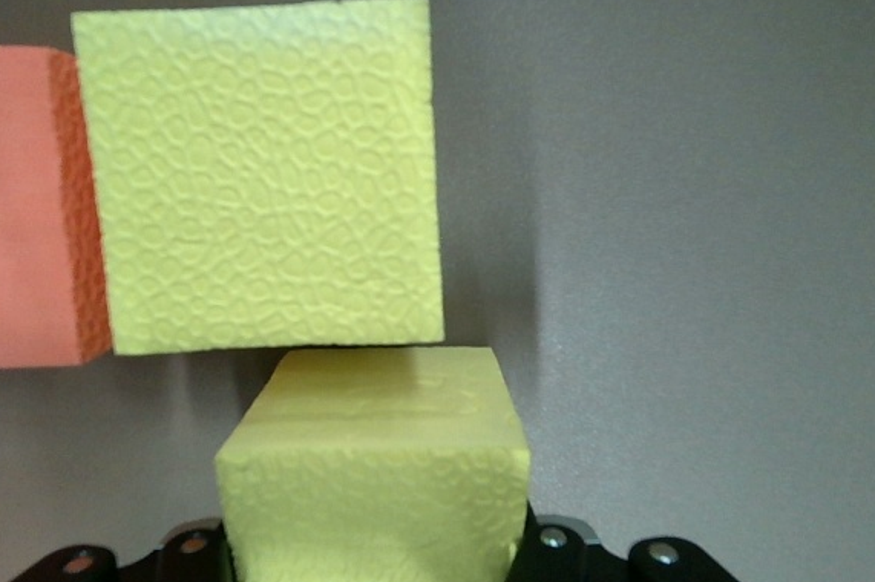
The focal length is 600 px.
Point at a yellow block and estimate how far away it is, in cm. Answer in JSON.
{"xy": [374, 469], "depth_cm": 10.6}
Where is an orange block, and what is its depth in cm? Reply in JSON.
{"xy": [17, 238], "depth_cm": 10.7}
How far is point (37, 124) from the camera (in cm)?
10.4
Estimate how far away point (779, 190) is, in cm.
16.9
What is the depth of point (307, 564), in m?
0.11
